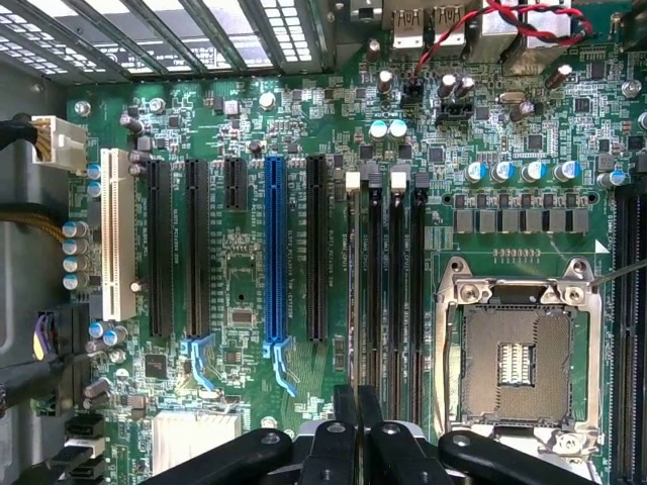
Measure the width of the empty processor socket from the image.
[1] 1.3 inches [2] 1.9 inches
2

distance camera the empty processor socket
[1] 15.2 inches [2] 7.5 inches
2

